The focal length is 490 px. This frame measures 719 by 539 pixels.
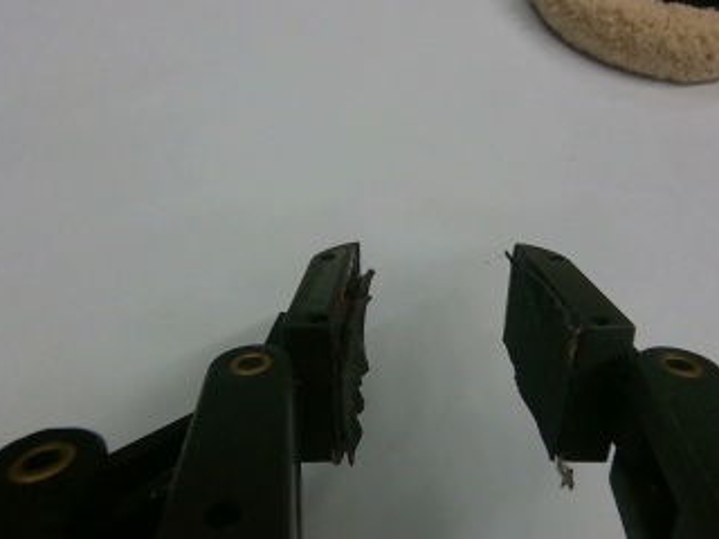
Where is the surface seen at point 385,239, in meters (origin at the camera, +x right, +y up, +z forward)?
(0.009, 0.011, 0.173)

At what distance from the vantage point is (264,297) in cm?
16.0

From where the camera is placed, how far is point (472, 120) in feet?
0.68

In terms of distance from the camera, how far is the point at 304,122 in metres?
0.20

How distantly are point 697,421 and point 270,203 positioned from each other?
15.0 cm

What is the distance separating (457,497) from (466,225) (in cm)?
9.2

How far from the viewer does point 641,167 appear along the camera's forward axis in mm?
195

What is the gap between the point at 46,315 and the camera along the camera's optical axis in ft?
0.51

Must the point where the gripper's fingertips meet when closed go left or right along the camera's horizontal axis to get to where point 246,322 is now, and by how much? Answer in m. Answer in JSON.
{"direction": "left", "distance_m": 0.052}

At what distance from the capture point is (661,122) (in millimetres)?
210

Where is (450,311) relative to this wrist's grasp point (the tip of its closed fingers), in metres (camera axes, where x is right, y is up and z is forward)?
(0.013, -0.012, 0.048)

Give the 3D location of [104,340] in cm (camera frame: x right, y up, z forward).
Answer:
(-7.6, -2.1, 15.1)

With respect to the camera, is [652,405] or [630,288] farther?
[630,288]

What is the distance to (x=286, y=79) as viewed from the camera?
218 mm

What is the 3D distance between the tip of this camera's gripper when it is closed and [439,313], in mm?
49

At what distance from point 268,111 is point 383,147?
51 millimetres

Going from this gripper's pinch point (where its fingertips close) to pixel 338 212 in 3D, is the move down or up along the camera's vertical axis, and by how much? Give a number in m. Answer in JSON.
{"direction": "up", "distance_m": 0.023}

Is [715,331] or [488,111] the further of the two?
[488,111]

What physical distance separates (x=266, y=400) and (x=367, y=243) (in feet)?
0.36

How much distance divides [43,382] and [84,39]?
0.17 metres

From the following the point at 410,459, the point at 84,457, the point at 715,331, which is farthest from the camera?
the point at 715,331

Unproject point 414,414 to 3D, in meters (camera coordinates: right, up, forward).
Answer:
(0.016, -0.042, 0.140)

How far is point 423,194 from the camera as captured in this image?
0.18 meters

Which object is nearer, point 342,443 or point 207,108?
point 342,443

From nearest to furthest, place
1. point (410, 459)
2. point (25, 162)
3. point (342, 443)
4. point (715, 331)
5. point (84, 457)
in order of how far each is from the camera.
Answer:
point (84, 457) → point (342, 443) → point (410, 459) → point (715, 331) → point (25, 162)

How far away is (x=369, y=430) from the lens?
0.14 metres

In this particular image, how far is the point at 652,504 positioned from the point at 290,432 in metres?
0.05
